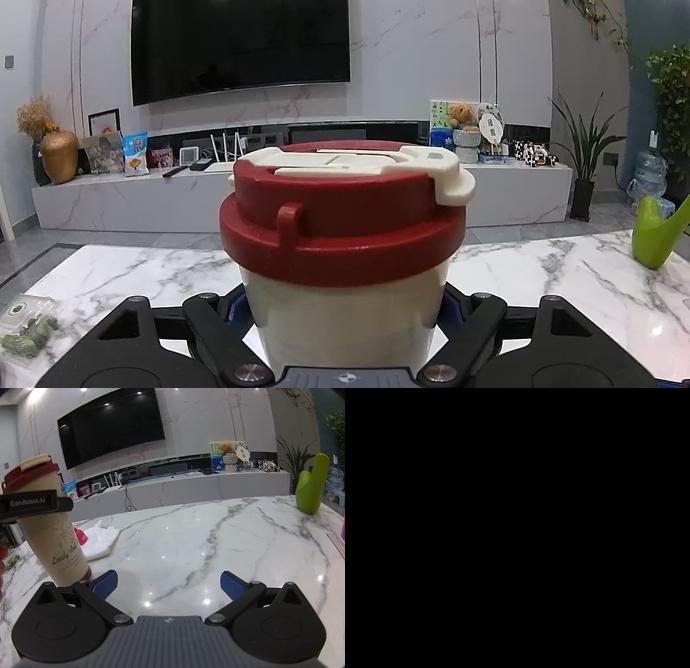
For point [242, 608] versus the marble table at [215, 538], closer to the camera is point [242, 608].
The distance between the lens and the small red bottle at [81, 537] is 34 centimeters.
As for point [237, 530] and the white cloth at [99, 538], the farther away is the white cloth at [99, 538].
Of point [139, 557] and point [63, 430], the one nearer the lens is point [139, 557].
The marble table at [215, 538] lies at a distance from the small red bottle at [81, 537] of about 29 centimeters.
